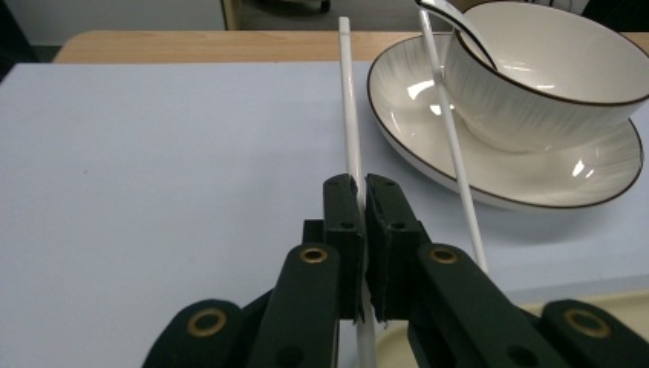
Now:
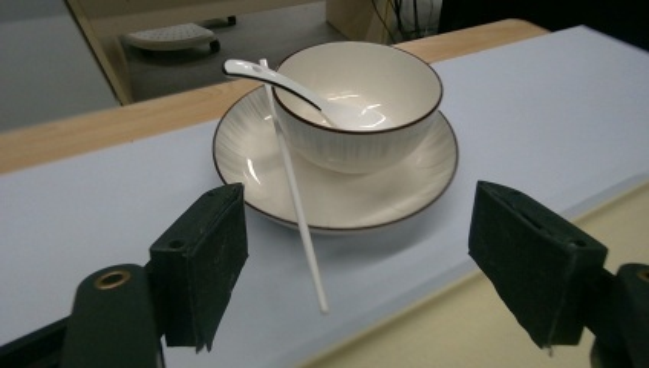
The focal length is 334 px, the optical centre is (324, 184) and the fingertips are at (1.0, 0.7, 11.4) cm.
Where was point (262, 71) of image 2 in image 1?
[453, 10]
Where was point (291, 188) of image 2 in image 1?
[451, 142]
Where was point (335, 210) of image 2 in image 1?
[481, 180]
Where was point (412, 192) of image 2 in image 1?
[570, 186]
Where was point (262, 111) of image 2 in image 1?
[411, 63]
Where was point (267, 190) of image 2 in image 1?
[407, 140]
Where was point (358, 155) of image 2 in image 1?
[540, 126]
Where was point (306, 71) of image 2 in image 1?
[486, 27]
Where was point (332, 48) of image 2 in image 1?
[525, 8]
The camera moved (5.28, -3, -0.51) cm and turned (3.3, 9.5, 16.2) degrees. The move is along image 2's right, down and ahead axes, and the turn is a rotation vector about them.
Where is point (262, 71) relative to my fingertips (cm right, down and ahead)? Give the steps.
In image 1: (453, 10)
Lens distortion: small
Corrected for the turn = (453, 10) rotated by (-3.3, -9.5, -16.2) degrees = (344, 20)
Shift in x = 344 - 262 = 82 px
Pixels from centre = 344 - 324 = 20 px
Depth = (focal length * move right - pixels from centre * move ahead) / shift = (334 * 5.28 - 20 * (-0.51)) / 82 = (1763.52 - (-10.2)) / 82 = 1773.72 / 82 = 21.6 cm
Right of the camera = (x - centre x) * depth / focal length = (262 - 324) * 21.6 / 334 = -4.0 cm
Down from the camera = (y - centre y) * depth / focal length = (71 - 184) * 21.6 / 334 = -7.3 cm
From the fingertips = (right, down, depth) - fingertips = (-4.0, -7.3, 21.6) - (1.0, 0.7, 11.4) = (-5.0, -8.0, 10.2) cm
Would the fingertips close on that exact spot? no
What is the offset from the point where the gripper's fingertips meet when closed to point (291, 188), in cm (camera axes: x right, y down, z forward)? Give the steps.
In image 1: (451, 142)
Lens distortion: small
Corrected for the turn = (451, 142) rotated by (-3.3, -9.5, -16.2) degrees = (378, 138)
Shift in x = 378 - 291 = 87 px
Pixels from centre = 378 - 324 = 54 px
Depth = (focal length * move right - pixels from centre * move ahead) / shift = (334 * 5.28 - 54 * (-0.51)) / 87 = (1763.52 - (-27.54)) / 87 = 1791.06 / 87 = 20.6 cm
Right of the camera = (x - centre x) * depth / focal length = (291 - 324) * 20.6 / 334 = -2.0 cm
Down from the camera = (y - centre y) * depth / focal length = (188 - 184) * 20.6 / 334 = 0.2 cm
From the fingertips = (right, down, depth) - fingertips = (-2.0, 0.2, 20.6) - (1.0, 0.7, 11.4) = (-3.0, -0.5, 9.2) cm
Would the fingertips close on that exact spot? no
